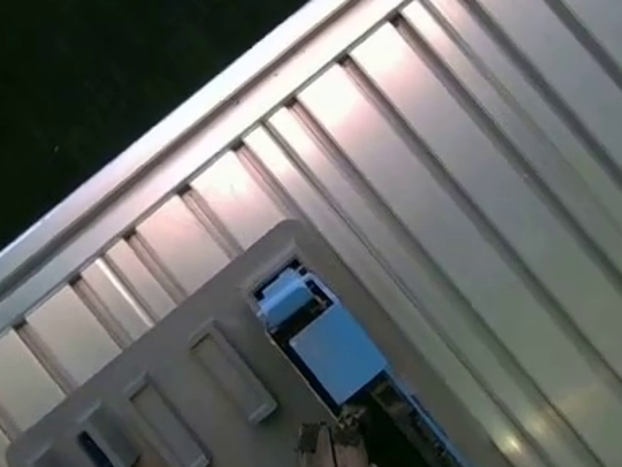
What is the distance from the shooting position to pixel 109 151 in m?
1.15

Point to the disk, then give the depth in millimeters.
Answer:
(332,351), 207 millimeters

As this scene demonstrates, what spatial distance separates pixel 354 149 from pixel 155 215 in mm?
120

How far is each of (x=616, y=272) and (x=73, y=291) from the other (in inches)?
12.21

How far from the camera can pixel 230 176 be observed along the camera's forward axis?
1.192ft

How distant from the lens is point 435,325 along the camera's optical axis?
1.216 feet

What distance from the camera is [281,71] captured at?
0.37 m

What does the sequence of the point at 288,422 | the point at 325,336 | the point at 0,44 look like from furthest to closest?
1. the point at 0,44
2. the point at 288,422
3. the point at 325,336

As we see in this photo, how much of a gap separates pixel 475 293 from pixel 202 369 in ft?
0.52

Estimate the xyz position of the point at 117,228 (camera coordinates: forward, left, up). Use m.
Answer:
(0.360, 0.110, 0.003)

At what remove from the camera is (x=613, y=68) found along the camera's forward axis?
373 mm

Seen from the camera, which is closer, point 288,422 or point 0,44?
point 288,422

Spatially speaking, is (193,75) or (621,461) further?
(193,75)

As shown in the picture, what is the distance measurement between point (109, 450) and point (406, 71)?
26.1 cm

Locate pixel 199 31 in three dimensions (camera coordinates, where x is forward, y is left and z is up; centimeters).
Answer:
(116.1, 20.8, 37.6)

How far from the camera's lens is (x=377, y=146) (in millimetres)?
368

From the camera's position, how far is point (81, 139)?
1.15 m

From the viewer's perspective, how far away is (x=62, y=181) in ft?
3.77
